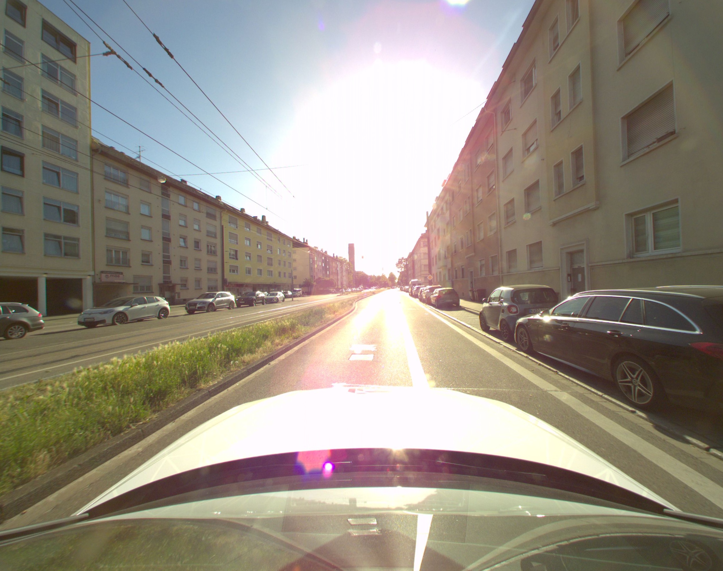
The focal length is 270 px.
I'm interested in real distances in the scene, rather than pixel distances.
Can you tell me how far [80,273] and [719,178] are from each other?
3753cm

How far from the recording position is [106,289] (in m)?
28.1

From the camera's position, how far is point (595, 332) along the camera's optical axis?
402 cm

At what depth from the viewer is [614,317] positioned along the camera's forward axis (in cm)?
378

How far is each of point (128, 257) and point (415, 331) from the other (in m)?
33.0

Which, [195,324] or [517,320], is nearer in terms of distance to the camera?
[517,320]

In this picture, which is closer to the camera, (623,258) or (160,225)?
(623,258)

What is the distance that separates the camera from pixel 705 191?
648cm

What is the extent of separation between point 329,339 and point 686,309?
7.03 meters

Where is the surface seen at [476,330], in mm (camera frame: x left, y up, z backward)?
(-3936, -1647, -9705)

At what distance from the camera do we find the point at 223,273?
38902 millimetres

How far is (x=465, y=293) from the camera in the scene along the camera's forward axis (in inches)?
1128

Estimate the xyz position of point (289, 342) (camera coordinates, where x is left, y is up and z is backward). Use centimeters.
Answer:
(203, -154, -717)

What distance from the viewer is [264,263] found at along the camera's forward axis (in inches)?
2293

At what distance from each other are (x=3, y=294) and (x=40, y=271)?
172 inches

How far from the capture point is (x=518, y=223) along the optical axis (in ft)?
52.7

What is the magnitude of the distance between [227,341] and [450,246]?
3330 centimetres

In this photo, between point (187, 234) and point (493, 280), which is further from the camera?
point (187, 234)

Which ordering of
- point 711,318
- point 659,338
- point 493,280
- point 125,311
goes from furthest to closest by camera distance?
1. point 493,280
2. point 125,311
3. point 659,338
4. point 711,318

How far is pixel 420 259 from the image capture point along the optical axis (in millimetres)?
76740

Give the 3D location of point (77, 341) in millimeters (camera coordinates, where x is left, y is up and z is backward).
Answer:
(10038, -1982, -9404)

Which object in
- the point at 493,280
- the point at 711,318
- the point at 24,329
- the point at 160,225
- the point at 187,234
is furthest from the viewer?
the point at 187,234

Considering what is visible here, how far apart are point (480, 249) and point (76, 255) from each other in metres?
34.9
